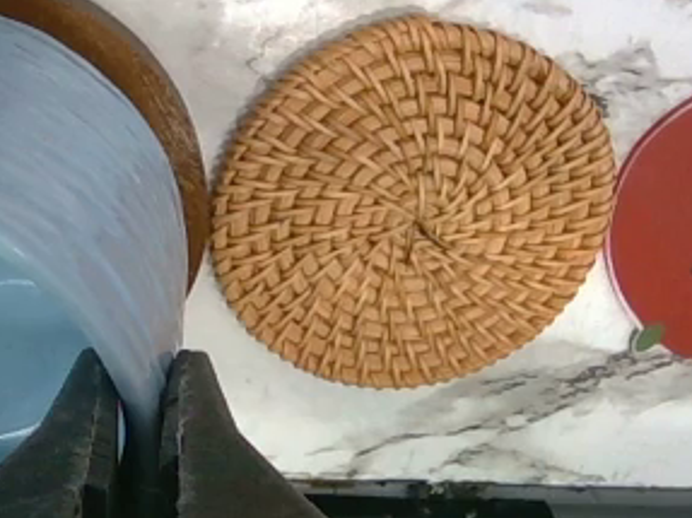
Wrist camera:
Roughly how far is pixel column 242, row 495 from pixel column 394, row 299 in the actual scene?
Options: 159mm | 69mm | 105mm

159mm

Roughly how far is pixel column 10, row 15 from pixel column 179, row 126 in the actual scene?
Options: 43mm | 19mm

43mm

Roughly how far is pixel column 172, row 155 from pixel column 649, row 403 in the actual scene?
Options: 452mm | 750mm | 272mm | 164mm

164mm

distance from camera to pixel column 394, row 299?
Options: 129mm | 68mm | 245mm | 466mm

245mm

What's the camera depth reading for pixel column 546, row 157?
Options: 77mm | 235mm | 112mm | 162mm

235mm

